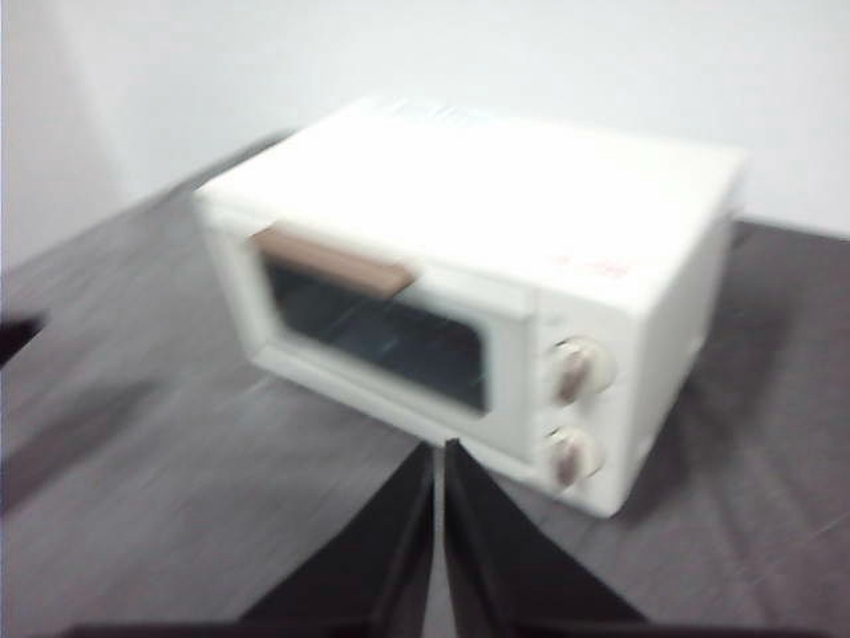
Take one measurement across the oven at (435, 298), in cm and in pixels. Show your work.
Physical size ≈ 28.0 cm
Endpoints: (382, 419), (516, 118)
Size in the image = √((516 - 382)² + (419 - 118)²) = 329 px
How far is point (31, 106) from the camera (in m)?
1.315
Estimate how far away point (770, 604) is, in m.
0.377
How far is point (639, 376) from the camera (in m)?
0.332
